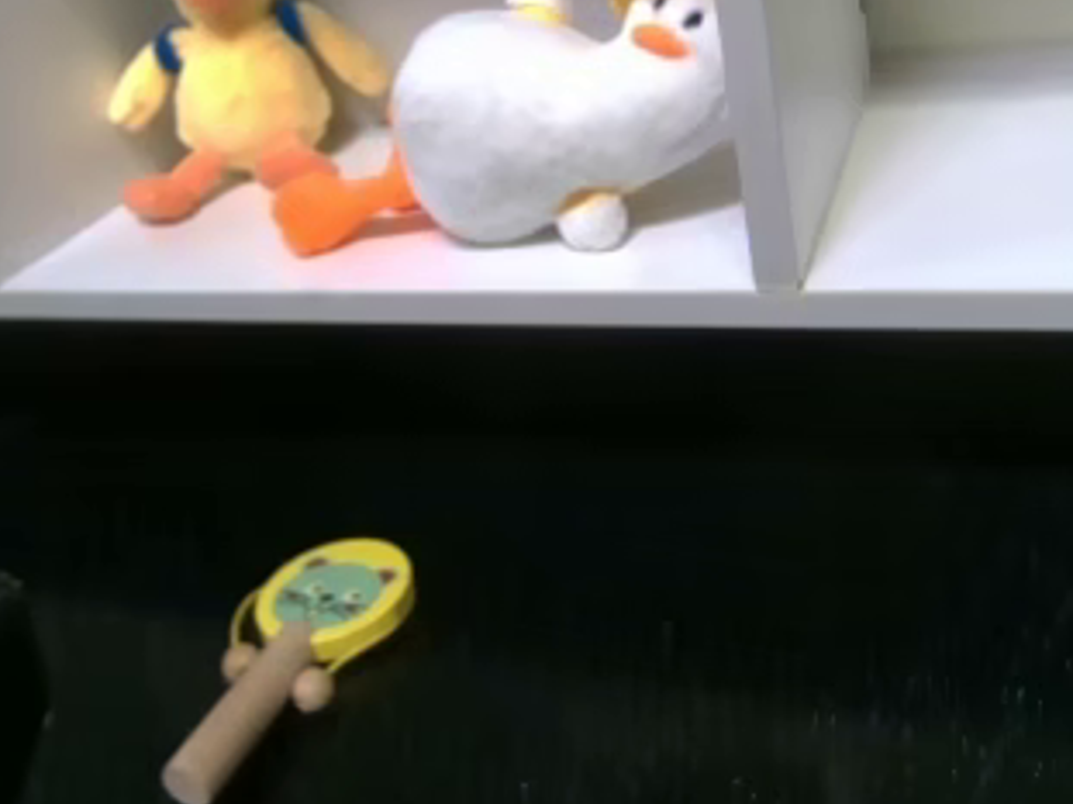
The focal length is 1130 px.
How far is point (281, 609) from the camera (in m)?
0.348
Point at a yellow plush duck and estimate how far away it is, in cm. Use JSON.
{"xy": [253, 108], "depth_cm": 47.1}
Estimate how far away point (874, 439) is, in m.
0.388
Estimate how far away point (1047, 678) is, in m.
0.290
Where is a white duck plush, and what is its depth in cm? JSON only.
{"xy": [553, 115], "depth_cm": 34.7}
